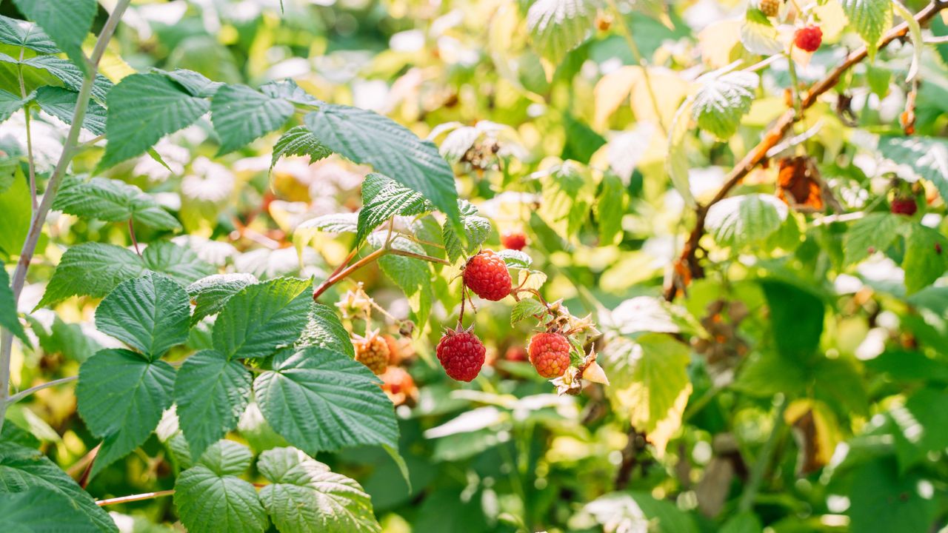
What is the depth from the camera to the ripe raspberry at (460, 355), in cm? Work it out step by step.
Edge pixels: (463, 330), (463, 382)
True size across the view ≈ 2.1 cm
Apparent size = 382 - 330 = 52 px
Focal length ≈ 1830 px
Distance from the camera = focal length · true size / apparent size = 1830 · 2.1 / 52 = 73.9 cm
